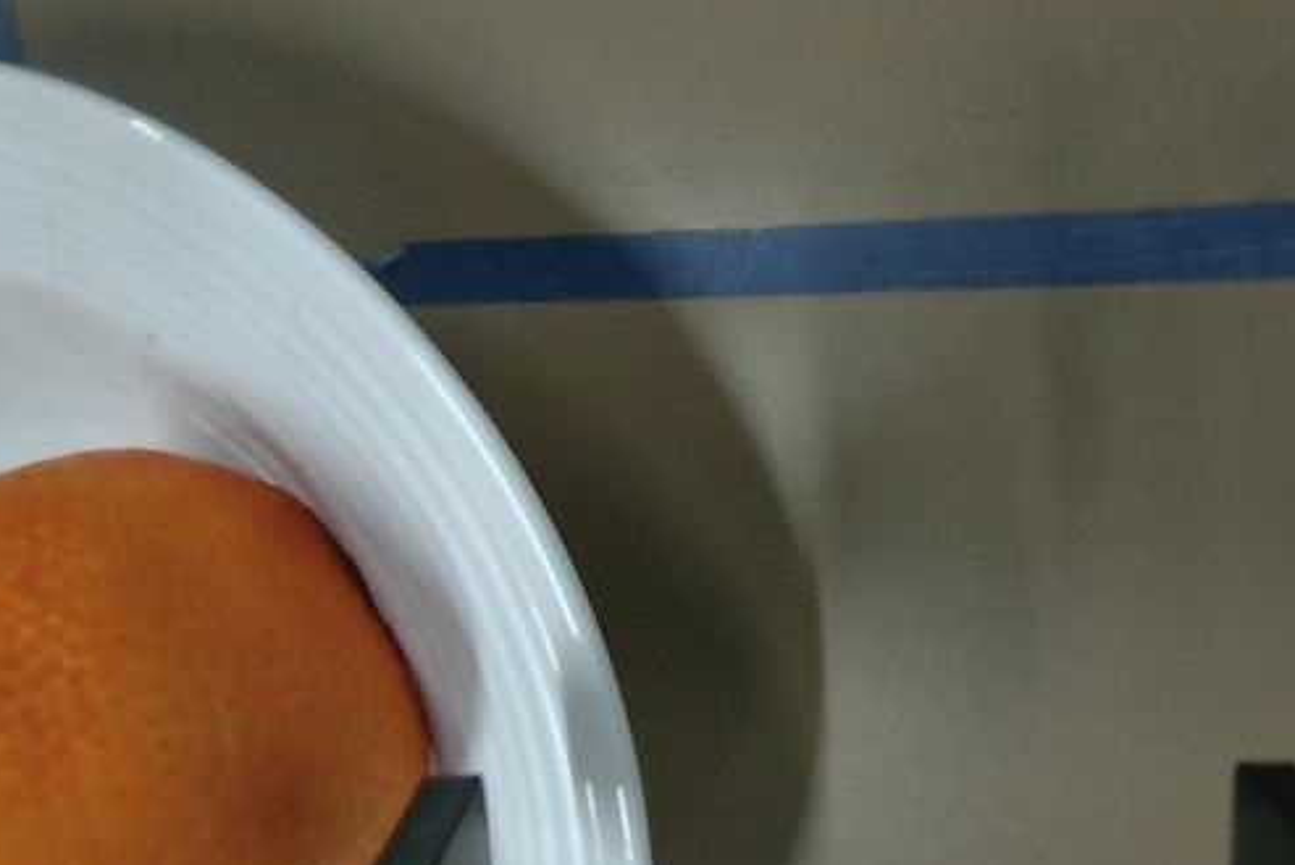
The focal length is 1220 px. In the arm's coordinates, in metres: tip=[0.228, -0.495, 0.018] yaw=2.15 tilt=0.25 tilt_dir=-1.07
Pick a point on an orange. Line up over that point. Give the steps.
Orange: at (174, 737)
Where the gripper would land: (878, 728)
Error right in the picture: about -0.072 m
Error up in the picture: about 0.017 m
Picture right, in the arm's axes = (cos(yaw), sin(yaw)) = (cos(2.15), sin(2.15)) = (-0.547, 0.837)
Picture up, in the arm's axes = (-sin(yaw), cos(yaw)) = (-0.837, -0.547)
Move = error right * picture right + error up * picture up = -0.072 * (-0.547, 0.837) + 0.017 * (-0.837, -0.547) = (0.025, -0.070) m
Goal = tip + move = (0.228, -0.495) + (0.025, -0.070) = (0.253, -0.565) m
Distance to move = sqrt(0.025^2 + (-0.070)^2) = 0.074 m
Lined up before the move (within 0.02 m)? 0.074 >= 0.02, so no
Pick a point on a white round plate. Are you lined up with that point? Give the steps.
White round plate: at (122, 295)
Where the gripper would land: (878, 728)
Error right in the picture: about -0.099 m
Error up in the picture: about 0.067 m
Picture right, in the arm's axes = (cos(yaw), sin(yaw)) = (cos(2.15), sin(2.15)) = (-0.547, 0.837)
Picture up, in the arm's axes = (-sin(yaw), cos(yaw)) = (-0.837, -0.547)
Move = error right * picture right + error up * picture up = -0.099 * (-0.547, 0.837) + 0.067 * (-0.837, -0.547) = (-0.002, -0.120) m
Goal = tip + move = (0.228, -0.495) + (-0.002, -0.120) = (0.226, -0.615) m
Distance to move = sqrt((-0.002)^2 + (-0.120)^2) = 0.120 m
Lined up (within 0.02 m)? 0.120 >= 0.02, so no
